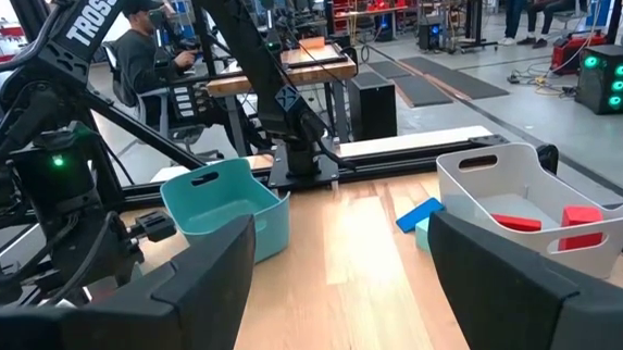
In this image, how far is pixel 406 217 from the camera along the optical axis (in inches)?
19.55

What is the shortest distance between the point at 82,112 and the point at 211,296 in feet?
2.078

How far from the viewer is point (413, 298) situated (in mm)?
377

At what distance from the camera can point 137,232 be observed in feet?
1.357

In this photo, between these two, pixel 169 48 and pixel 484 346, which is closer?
pixel 484 346

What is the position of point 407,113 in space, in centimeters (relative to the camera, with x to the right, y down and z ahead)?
(90.0, -57.9, 329.0)

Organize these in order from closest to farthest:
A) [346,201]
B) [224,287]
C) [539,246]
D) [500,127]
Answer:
1. [224,287]
2. [539,246]
3. [346,201]
4. [500,127]

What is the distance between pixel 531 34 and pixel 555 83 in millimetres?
1903

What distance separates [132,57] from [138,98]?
21.9 centimetres

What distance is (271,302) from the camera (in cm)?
40.2

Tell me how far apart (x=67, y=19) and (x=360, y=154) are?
0.496 metres

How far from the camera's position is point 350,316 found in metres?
0.367

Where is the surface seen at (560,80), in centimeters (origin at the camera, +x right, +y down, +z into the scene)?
(252.6, -95.4, 349.4)

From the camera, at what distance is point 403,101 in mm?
3550

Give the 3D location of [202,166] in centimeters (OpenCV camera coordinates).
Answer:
(-17.7, -1.4, 57.6)

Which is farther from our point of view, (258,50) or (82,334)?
(258,50)

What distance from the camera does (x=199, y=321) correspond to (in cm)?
6.5

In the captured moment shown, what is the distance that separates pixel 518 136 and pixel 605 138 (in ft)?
1.714

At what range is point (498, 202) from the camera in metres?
0.502

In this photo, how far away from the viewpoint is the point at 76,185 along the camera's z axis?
34.1cm

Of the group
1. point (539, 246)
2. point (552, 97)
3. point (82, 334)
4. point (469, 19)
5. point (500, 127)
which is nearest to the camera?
point (82, 334)

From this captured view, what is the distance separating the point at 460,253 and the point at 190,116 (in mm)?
2023

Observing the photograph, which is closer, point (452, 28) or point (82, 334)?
point (82, 334)
